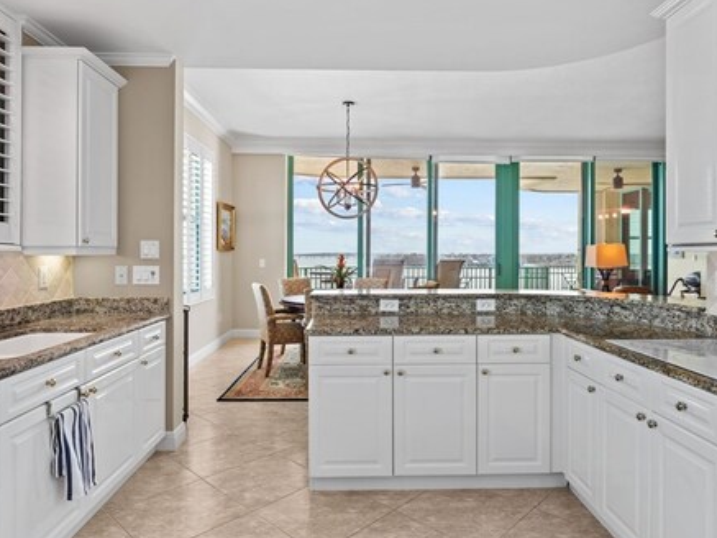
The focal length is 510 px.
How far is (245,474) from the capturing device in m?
3.00

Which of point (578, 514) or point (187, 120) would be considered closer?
point (578, 514)

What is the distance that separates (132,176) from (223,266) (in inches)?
156

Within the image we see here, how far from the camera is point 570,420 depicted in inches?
104

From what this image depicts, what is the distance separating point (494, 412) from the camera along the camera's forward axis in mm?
2746

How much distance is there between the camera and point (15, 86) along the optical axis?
105 inches

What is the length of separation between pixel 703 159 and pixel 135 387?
3.01 m

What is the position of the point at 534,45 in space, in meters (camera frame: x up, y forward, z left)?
(1.39, 3.19, -1.09)

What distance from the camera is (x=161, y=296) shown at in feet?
11.1

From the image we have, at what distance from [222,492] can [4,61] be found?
2.56 m

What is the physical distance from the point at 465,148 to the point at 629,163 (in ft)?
8.68

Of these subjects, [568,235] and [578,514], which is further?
[568,235]

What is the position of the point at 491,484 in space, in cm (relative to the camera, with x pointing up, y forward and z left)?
(-120, 282, -74)

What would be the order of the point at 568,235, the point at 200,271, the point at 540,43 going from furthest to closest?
the point at 568,235 > the point at 200,271 > the point at 540,43

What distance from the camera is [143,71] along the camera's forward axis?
133 inches

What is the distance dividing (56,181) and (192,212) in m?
3.07

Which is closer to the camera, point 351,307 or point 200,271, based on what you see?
point 351,307

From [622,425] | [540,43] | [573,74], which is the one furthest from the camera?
[573,74]

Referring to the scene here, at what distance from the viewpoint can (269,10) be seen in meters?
2.73

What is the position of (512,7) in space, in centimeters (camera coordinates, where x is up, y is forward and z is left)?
(137, 269, -81)

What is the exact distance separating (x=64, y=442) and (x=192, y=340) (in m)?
3.84

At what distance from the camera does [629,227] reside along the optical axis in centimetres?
827

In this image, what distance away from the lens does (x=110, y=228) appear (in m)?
3.24
